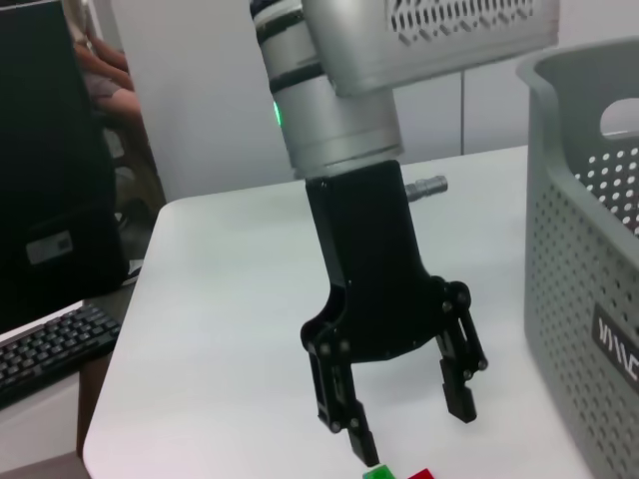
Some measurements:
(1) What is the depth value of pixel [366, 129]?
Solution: Around 265 mm.
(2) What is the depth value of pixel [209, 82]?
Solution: Around 713 mm.
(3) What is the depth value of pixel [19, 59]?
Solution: Around 591 mm.
